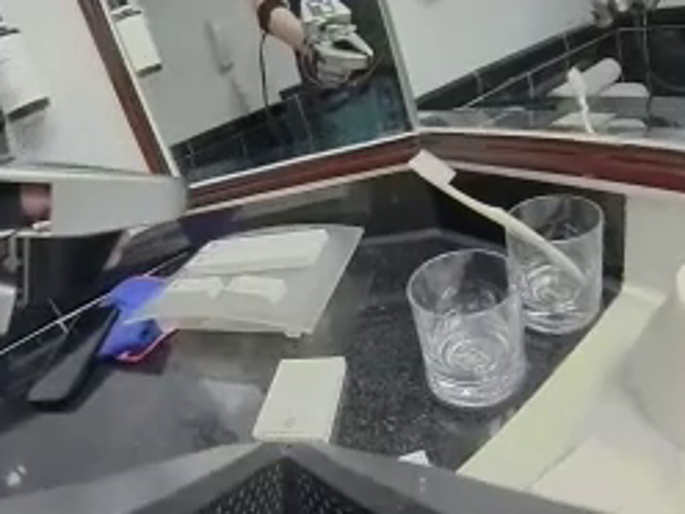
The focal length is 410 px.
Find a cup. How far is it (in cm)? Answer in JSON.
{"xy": [462, 297], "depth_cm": 30.5}
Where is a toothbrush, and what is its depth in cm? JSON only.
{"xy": [426, 164], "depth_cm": 30.3}
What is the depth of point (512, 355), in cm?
26.2
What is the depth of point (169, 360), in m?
0.467
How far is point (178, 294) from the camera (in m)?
0.497
